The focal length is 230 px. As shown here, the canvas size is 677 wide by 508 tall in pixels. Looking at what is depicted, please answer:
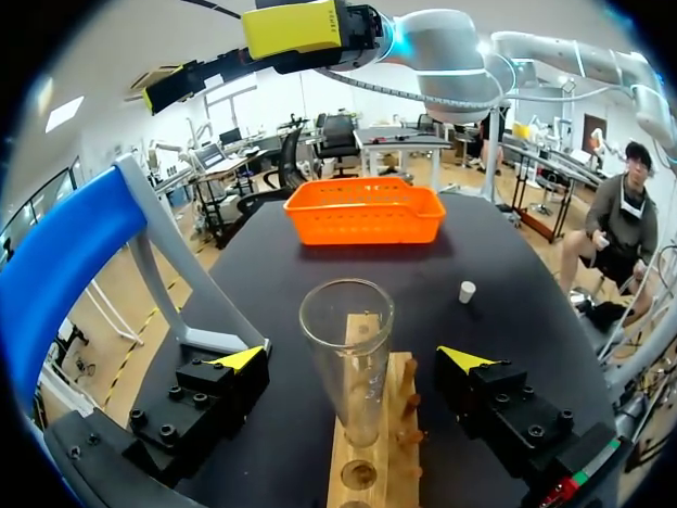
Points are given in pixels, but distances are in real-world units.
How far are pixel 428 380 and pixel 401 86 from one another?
5336 mm

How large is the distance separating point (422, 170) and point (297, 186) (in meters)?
2.751

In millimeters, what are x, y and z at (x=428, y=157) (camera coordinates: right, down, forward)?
(1858, -2056, 4314)

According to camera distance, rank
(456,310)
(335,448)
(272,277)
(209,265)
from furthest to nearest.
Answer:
(209,265), (272,277), (456,310), (335,448)

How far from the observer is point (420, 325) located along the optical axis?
0.276 m

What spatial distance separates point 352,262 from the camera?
40.1 cm

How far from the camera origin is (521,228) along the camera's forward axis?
5.810 feet

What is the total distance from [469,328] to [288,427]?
25.2 centimetres

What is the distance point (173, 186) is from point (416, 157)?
433.2 centimetres

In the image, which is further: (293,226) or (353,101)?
(353,101)

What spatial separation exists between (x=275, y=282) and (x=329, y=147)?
2.956m

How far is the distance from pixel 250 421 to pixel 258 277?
25.4cm

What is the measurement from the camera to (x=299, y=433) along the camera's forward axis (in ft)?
0.592

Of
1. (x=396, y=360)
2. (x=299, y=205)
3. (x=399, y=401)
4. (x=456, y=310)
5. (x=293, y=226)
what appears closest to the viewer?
(x=399, y=401)

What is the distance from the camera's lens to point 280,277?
1.280 ft

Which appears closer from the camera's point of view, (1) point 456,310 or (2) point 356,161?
(1) point 456,310

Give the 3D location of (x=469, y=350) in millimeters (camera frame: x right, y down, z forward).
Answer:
(159, 116, 231)

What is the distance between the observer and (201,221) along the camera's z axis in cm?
244.3

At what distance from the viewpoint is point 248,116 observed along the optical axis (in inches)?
184.37

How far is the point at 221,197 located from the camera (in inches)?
97.14

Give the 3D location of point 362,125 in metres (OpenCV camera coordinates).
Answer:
(0.491, -2.781, 4.400)

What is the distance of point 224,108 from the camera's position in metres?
4.544

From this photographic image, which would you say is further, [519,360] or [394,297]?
[394,297]
